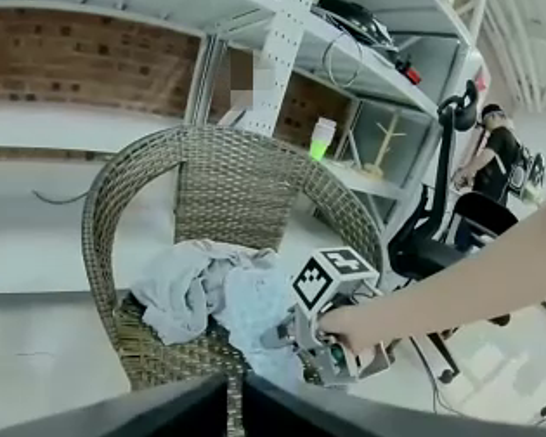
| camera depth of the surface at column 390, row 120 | 151 centimeters |
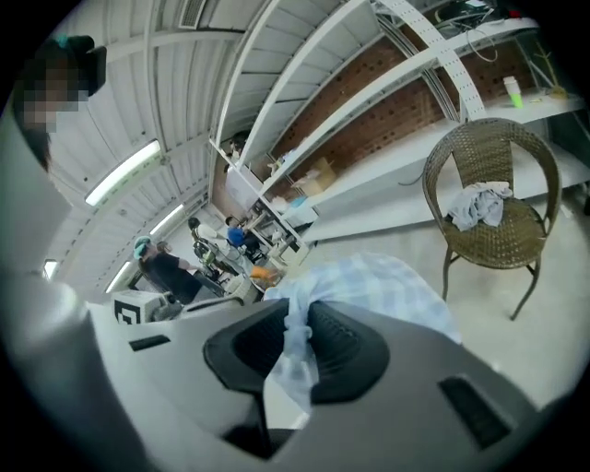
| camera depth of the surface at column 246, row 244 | 274 centimeters |
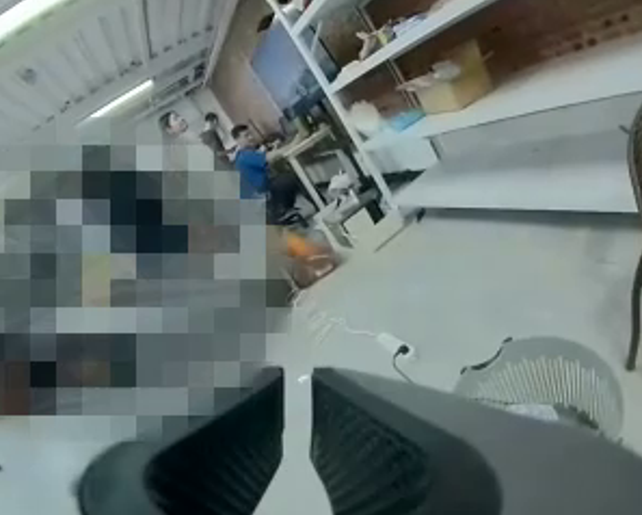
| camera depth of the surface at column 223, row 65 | 439 centimeters |
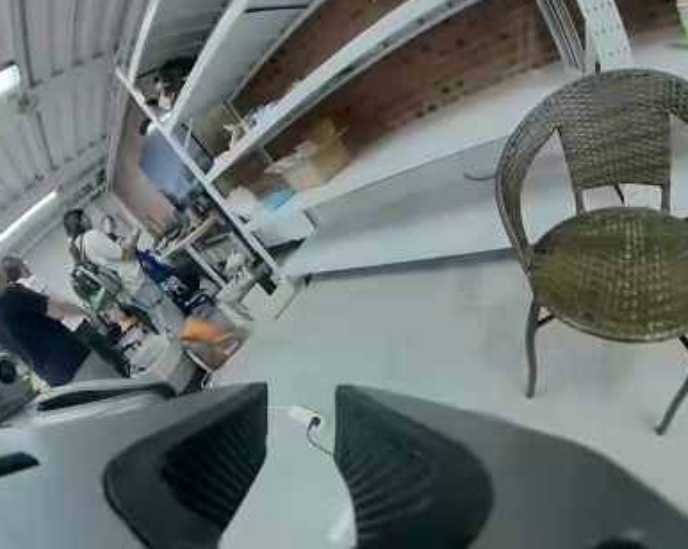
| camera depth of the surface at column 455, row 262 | 131 centimeters |
